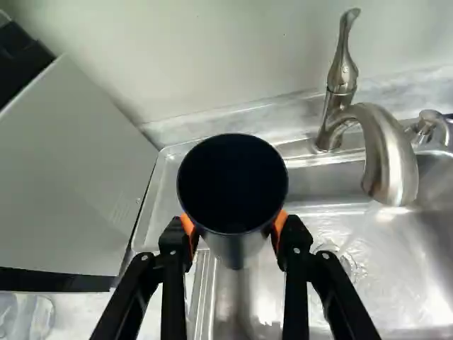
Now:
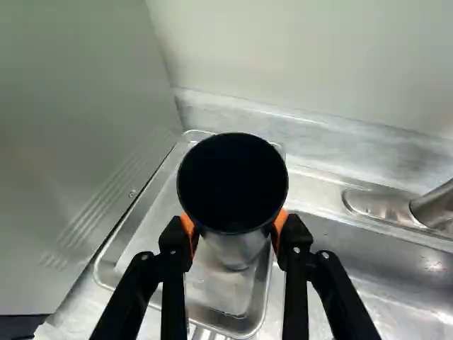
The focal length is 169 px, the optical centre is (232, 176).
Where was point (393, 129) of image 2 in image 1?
[285, 96]
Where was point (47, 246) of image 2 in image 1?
[102, 236]
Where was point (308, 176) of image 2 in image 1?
hidden
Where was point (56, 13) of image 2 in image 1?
[63, 123]
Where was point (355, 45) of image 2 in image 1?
[228, 60]
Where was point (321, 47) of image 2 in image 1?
[211, 68]
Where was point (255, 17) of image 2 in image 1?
[165, 68]
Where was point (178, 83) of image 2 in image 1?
[139, 121]
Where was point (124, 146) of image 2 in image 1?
[122, 173]
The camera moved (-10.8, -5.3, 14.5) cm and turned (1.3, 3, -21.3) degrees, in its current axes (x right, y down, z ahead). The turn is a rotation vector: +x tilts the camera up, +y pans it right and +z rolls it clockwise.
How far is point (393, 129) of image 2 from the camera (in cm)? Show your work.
In image 1: (285, 96)
Lens distortion: small
Corrected for the turn = (285, 96) rotated by (-1.3, -3, 21.3) degrees = (299, 124)
Disparity in x = 299 − 393 = -94 px
Pixels from centre = 299 − 232 = 67 px
Depth = (focal length × move right − pixels from centre × move ahead) / disparity = (169 × (-10.8) − 67 × 14.5) / (-94) = (-1825.2 − 971.5) / (-94) = -2796.7 / (-94) = 29.8 cm
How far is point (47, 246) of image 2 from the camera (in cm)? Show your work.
In image 1: (102, 236)
Lens distortion: too large to triangulate
Depth ≈ 17.3 cm
